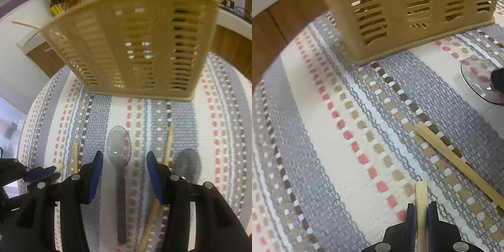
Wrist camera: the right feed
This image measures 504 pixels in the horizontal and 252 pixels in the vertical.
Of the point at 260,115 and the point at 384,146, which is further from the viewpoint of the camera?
the point at 260,115

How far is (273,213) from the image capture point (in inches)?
5.79

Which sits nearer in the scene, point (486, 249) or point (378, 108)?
point (486, 249)

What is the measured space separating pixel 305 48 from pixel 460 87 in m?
0.206

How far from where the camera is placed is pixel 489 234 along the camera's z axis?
0.099 metres

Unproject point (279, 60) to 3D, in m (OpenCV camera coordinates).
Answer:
(-0.145, -0.097, 0.249)

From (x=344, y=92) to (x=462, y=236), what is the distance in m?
0.157

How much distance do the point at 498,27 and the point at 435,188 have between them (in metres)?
0.212

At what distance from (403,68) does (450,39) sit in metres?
0.068

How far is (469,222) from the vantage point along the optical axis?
10.7cm

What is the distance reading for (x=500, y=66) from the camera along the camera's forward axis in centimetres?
16.0

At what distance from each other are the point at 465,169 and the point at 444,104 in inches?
2.26

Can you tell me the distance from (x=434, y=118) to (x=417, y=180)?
51mm

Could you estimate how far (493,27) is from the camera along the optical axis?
0.193 metres

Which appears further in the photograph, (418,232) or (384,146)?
(384,146)

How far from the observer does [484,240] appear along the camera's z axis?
0.099m

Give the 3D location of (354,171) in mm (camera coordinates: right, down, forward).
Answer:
(-18, 33, 145)

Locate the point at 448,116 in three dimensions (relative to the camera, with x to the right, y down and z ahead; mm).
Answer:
(55, -8, 148)

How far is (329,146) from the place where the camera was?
161mm

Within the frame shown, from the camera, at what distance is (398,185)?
13.2 centimetres

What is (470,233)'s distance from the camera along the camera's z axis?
0.103 m

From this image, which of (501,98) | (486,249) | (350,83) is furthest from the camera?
(350,83)

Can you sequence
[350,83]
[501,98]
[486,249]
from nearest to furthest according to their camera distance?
[486,249] → [501,98] → [350,83]
